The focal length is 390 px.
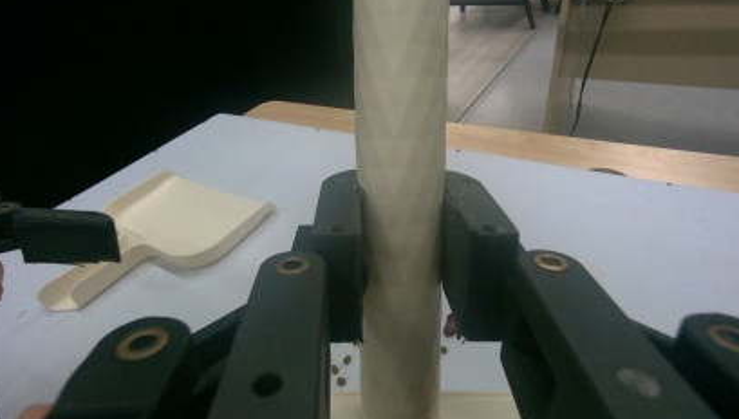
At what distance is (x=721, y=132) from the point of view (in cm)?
158.4

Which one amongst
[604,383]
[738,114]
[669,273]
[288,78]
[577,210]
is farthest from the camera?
[738,114]

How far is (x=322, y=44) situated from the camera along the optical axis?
1.280m

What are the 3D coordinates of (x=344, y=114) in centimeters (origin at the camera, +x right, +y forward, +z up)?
(-3.9, 60.6, 14.7)

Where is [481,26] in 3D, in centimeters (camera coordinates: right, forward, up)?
(93.7, 326.1, 153.5)

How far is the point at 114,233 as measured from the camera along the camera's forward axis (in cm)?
17.7

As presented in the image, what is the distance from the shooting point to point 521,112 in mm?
1945

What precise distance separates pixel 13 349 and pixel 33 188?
1.838 feet

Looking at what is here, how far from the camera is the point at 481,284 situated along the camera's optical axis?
0.078 m

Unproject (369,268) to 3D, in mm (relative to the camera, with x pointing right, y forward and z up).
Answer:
(0, 94, -14)

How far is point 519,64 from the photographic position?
247.5cm

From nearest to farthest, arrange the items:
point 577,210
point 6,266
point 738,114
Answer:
1. point 577,210
2. point 6,266
3. point 738,114

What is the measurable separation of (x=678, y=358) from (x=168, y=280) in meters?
0.362

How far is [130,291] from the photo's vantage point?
33.8 cm

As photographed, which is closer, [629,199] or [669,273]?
[669,273]

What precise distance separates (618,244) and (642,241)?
19 millimetres

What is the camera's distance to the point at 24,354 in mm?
298

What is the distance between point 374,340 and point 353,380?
0.168 m

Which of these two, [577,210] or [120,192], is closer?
[577,210]

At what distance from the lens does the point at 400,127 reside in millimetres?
85

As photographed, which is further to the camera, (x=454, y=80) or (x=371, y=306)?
(x=454, y=80)

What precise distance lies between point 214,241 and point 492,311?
13.44 inches

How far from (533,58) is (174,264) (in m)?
2.691
